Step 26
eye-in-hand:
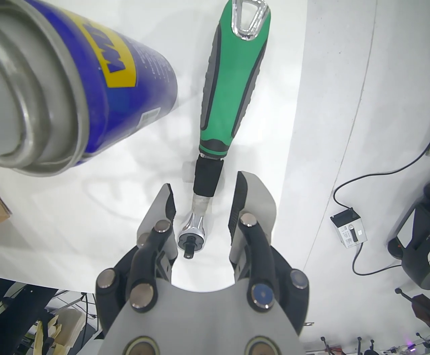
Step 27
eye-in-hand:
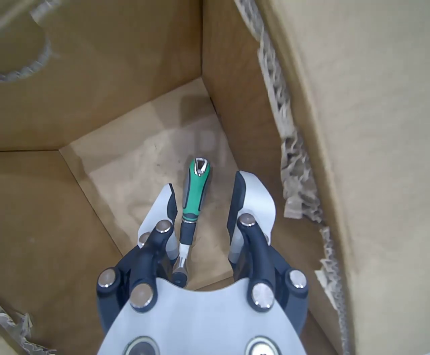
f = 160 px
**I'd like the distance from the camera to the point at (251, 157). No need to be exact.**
By my estimate, the point at (251, 157) is 155 mm from the camera.

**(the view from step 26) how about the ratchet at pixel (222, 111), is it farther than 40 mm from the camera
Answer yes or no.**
Yes

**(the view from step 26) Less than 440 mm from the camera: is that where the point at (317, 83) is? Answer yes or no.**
No

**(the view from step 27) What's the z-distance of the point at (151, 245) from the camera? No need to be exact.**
From the lens, the point at (151, 245) is about 78 mm away.

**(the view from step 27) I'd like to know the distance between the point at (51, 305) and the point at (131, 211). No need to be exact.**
The distance of the point at (51, 305) from the point at (131, 211) is about 122 mm.

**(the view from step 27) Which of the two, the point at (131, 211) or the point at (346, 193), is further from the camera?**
Measured from the camera, the farther of the point at (131, 211) and the point at (346, 193) is the point at (131, 211).

